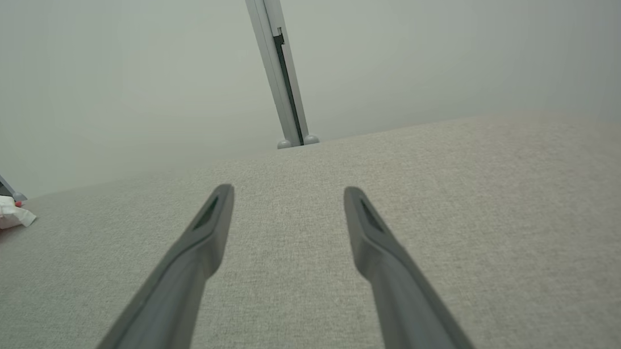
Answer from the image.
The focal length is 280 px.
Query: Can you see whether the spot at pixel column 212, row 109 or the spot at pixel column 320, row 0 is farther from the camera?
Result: the spot at pixel column 212, row 109
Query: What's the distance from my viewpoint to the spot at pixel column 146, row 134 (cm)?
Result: approx. 72.8 cm
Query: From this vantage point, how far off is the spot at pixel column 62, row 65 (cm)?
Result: approx. 63.2 cm
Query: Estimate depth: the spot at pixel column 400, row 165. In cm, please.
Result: approx. 31.6 cm
